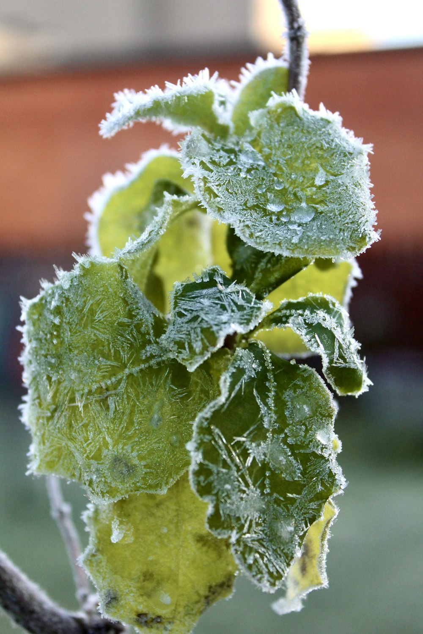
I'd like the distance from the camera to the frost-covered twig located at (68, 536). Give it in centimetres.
The depth is 17.7 cm.
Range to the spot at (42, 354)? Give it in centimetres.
It's about 11.7 cm away.
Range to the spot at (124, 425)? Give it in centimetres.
Roughly 11.6 cm from the viewpoint.
